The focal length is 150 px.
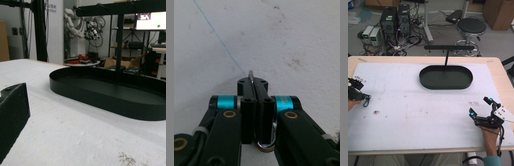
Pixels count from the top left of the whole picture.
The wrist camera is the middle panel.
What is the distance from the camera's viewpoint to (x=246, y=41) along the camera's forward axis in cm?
12.8

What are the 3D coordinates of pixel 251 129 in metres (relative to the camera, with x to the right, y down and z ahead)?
(-0.003, 0.024, 0.079)

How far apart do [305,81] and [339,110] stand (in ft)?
0.116

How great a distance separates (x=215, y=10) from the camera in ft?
0.424

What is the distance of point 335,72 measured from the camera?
0.135 meters

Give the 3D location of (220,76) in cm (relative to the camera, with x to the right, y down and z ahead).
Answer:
(-3.0, -0.5, 12.0)

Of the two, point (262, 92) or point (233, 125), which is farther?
point (262, 92)

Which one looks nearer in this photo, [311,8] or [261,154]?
[261,154]

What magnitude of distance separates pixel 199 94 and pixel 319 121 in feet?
0.321

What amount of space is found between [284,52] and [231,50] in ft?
0.149

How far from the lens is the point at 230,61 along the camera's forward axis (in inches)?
4.84

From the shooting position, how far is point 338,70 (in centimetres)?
13.6

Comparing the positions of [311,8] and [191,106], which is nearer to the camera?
[191,106]

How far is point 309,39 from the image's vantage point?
13.8cm

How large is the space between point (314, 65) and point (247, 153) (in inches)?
3.54

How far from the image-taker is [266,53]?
12.9 centimetres

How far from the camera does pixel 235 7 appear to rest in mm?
133
